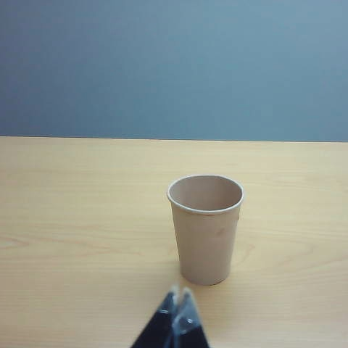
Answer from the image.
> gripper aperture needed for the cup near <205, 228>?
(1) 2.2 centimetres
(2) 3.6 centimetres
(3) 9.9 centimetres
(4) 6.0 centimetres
(4) 6.0 centimetres
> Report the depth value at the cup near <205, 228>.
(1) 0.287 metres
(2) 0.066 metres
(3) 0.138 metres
(1) 0.287 metres
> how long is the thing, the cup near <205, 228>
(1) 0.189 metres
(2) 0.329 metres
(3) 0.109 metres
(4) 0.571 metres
(3) 0.109 metres
